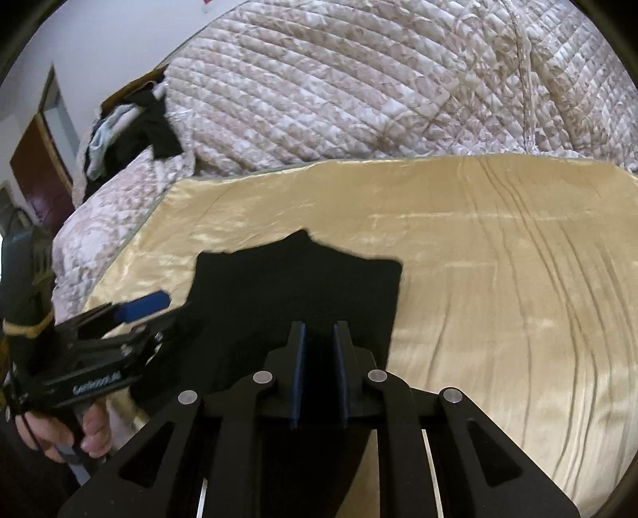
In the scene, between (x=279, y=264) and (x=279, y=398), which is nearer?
(x=279, y=398)

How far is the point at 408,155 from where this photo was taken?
1.303 feet

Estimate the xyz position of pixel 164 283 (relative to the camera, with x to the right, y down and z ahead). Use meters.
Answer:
(-0.223, 0.023, 0.309)

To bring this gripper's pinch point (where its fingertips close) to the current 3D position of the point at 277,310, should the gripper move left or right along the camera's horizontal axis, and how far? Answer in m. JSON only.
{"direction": "left", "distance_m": 0.032}

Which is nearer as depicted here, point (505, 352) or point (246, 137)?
point (505, 352)

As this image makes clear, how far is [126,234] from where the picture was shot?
40.1 cm

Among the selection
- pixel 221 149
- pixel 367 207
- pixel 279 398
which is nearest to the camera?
pixel 279 398

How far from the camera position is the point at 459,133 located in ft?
1.126

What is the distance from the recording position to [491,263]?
0.169m

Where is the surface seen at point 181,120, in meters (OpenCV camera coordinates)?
(-0.343, -0.373, 0.469)

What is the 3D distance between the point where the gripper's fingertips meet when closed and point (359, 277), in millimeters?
74

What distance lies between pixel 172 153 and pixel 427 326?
0.672 meters

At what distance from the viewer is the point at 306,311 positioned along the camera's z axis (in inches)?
6.93

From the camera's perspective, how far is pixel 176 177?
1.697ft

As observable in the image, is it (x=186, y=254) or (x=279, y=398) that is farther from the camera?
(x=186, y=254)

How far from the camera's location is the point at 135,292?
1.014 ft

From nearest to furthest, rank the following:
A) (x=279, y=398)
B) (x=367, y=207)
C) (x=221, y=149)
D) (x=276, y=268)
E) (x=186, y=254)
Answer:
(x=279, y=398) < (x=276, y=268) < (x=367, y=207) < (x=186, y=254) < (x=221, y=149)

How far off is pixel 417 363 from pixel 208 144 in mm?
603

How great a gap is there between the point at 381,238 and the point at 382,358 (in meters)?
0.129

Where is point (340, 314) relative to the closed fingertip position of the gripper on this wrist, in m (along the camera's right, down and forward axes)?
(0.015, -0.003, 0.038)

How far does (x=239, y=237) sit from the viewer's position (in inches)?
13.57

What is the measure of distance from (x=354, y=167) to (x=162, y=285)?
35.0cm

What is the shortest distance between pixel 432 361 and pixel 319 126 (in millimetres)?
437

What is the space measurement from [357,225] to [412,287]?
0.104 metres

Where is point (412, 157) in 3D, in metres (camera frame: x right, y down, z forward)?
(0.159, -0.183, 0.359)

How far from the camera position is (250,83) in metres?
0.407

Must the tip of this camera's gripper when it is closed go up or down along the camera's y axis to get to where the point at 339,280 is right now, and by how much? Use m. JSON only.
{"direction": "up", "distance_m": 0.026}
